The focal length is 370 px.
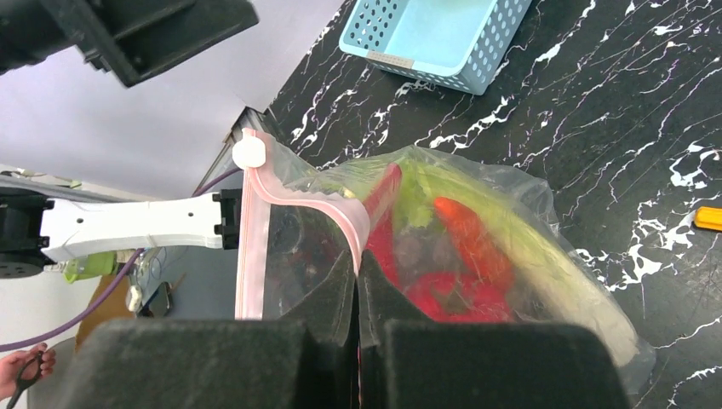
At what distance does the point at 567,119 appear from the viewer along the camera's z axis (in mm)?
394

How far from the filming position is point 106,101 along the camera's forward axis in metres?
0.626

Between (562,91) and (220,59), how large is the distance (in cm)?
56.6

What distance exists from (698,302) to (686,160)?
12.4cm

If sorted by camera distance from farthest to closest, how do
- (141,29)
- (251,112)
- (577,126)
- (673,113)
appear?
(251,112), (577,126), (673,113), (141,29)

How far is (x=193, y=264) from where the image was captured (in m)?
0.789

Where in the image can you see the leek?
(417, 196)

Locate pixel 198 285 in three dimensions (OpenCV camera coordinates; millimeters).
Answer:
(-337, 161, 761)

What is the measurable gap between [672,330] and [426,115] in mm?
348

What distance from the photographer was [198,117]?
0.731 metres

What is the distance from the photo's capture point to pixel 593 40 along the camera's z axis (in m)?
0.394

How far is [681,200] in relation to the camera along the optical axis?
1.062 ft

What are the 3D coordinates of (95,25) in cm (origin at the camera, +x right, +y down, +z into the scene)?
(-13.7, -9.4, 18.8)

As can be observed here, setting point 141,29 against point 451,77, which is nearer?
point 141,29

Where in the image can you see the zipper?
[300, 202]

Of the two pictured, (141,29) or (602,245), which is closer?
(141,29)

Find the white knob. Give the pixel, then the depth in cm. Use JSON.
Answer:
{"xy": [249, 152], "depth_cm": 18.8}

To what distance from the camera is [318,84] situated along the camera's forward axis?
65.8 cm

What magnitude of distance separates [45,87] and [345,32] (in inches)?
18.69

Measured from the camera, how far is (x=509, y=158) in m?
0.425
